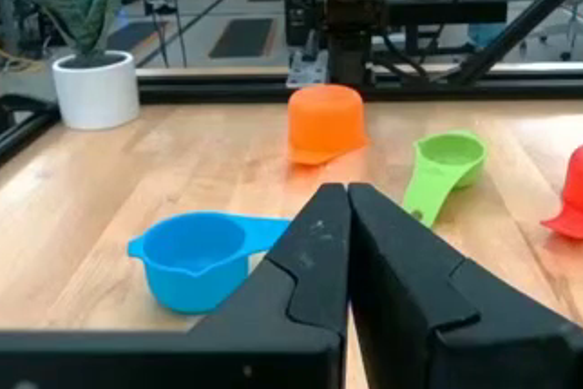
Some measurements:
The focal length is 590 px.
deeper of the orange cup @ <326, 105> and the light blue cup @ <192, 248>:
the orange cup
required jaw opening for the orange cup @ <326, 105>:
3.1 inches
